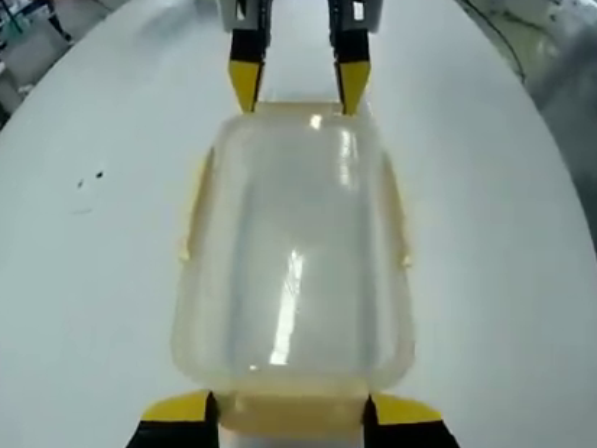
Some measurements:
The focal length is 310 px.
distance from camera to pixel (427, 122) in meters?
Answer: 0.314 m
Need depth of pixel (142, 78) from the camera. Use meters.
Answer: 0.440 m
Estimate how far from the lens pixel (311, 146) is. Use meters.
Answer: 0.219 m
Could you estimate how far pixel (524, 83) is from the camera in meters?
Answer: 0.356 m
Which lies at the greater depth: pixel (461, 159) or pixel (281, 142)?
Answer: pixel (461, 159)
